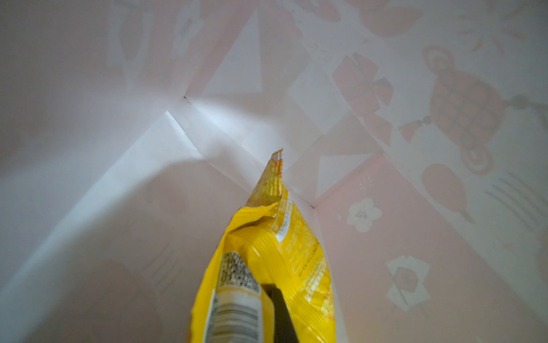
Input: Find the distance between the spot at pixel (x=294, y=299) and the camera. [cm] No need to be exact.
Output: 9 centimetres
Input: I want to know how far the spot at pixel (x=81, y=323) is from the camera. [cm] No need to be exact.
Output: 9 centimetres
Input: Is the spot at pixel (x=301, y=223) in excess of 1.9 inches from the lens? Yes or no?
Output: yes
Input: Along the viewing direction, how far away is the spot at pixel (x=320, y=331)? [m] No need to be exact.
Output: 0.09 metres
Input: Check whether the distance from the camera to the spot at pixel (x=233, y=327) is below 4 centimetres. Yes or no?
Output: no
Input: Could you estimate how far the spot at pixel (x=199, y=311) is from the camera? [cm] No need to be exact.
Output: 7 centimetres
